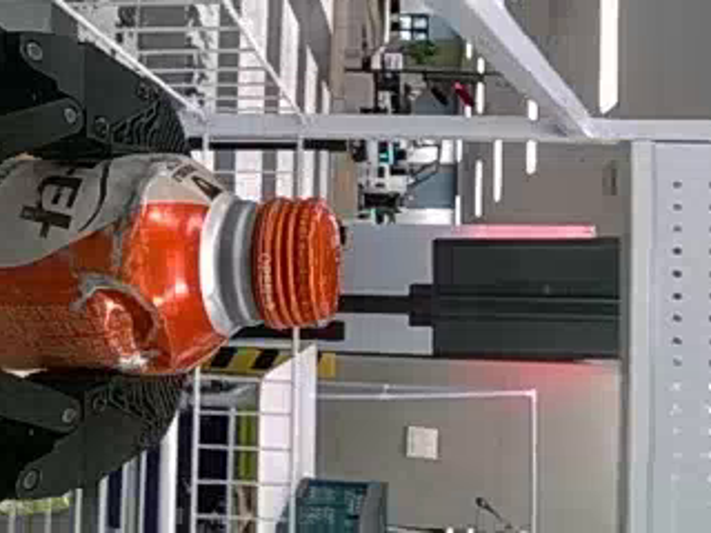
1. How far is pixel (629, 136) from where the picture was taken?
roughly 34.1 cm
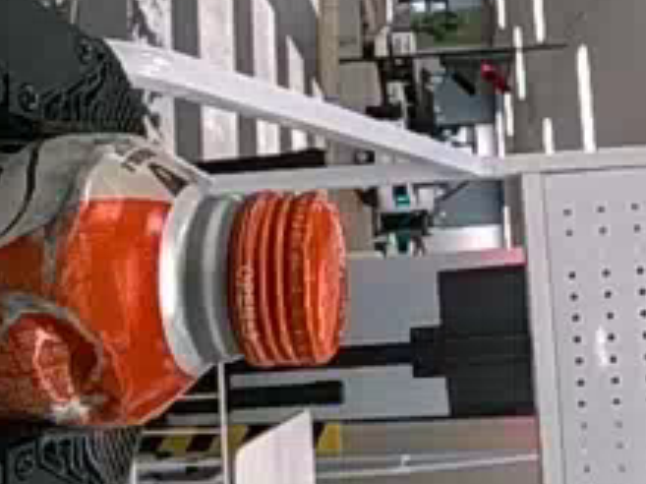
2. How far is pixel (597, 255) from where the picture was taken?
roughly 46.2 cm
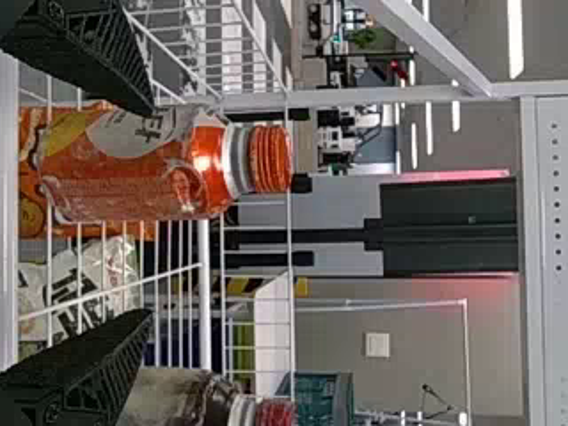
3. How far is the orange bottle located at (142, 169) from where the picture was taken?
roughly 19.6 cm
